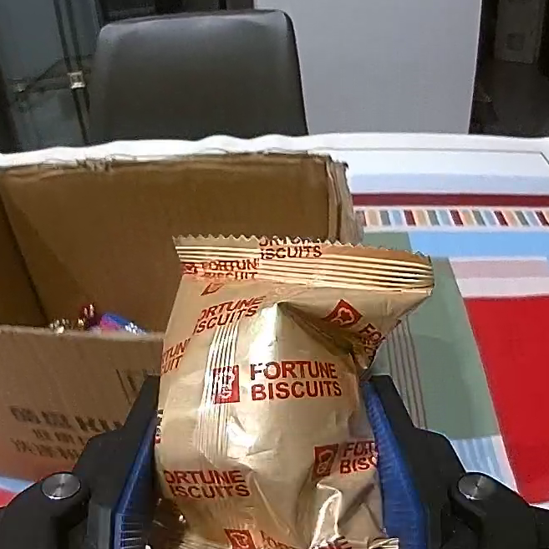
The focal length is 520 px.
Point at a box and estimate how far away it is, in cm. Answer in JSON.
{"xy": [43, 241], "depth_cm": 34.0}
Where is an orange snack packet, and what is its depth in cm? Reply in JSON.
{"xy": [266, 445], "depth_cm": 8.6}
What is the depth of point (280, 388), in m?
0.09
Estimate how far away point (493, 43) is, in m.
2.99
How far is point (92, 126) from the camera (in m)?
0.89
